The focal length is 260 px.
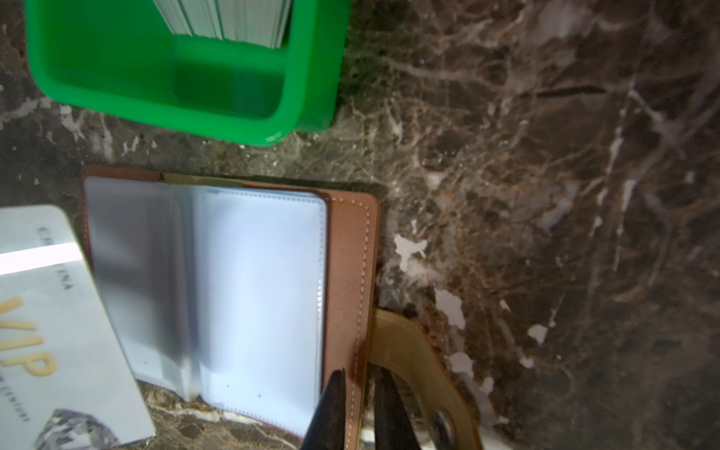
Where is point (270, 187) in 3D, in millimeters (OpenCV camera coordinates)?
(-35, -13, 103)

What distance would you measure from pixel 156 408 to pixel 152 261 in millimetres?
92

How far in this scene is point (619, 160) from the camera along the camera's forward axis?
7.6 cm

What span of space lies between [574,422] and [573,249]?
55 millimetres

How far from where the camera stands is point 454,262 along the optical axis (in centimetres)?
9.1

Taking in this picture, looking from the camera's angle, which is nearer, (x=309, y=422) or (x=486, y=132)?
(x=486, y=132)

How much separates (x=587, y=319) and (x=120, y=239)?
193 mm

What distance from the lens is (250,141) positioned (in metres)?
0.063

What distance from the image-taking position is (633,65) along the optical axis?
7.3 cm

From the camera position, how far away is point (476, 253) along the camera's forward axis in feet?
0.292

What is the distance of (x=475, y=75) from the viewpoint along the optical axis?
8.4 cm

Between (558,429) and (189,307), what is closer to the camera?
(558,429)

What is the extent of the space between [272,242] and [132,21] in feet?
0.298

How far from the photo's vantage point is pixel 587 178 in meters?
0.078

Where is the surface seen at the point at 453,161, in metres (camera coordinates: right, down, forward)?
(0.032, -0.020, 0.088)

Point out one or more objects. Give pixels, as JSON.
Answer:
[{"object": "white credit card", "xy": [42, 316]}]

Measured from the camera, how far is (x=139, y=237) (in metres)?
0.120
